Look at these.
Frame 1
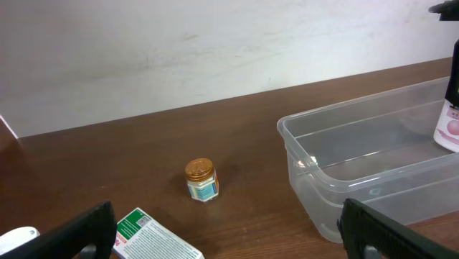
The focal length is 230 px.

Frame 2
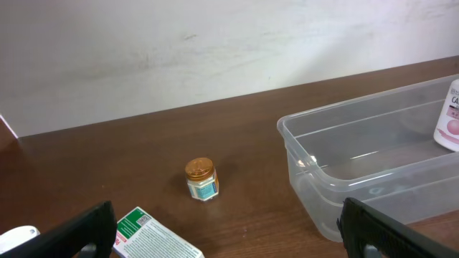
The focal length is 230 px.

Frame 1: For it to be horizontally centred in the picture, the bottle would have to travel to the left.
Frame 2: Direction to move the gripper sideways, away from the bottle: left.
